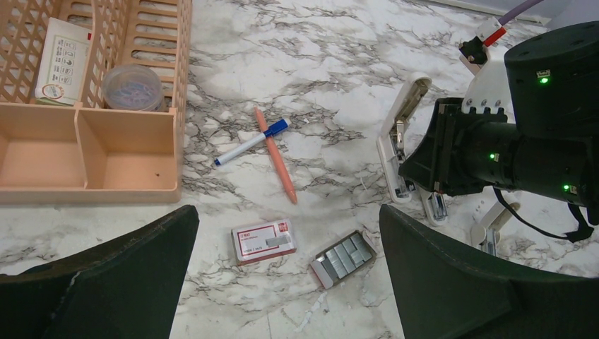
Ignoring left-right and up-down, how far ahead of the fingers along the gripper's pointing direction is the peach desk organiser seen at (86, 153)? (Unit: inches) Approx. 4.7 in
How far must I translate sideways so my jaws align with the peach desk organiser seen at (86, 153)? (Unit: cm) Left: 19.8 cm
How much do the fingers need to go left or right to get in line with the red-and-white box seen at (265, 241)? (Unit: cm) Left: 3.4 cm
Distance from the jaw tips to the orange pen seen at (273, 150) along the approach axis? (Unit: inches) Approx. 7.7 in
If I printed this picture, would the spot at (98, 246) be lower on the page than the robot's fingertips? Yes
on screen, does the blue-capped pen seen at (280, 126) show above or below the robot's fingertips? Above
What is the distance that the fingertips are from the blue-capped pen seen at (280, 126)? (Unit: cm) Approx. 26.0 cm
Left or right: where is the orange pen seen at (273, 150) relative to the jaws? Left
